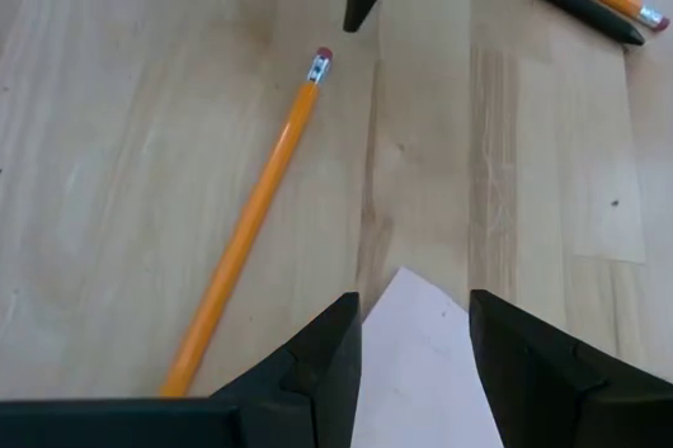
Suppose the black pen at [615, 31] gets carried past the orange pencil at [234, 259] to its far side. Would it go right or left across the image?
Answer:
left
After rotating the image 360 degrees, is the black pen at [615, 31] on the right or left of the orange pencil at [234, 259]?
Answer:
right
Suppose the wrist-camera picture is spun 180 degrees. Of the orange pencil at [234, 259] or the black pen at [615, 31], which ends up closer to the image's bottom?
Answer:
the black pen
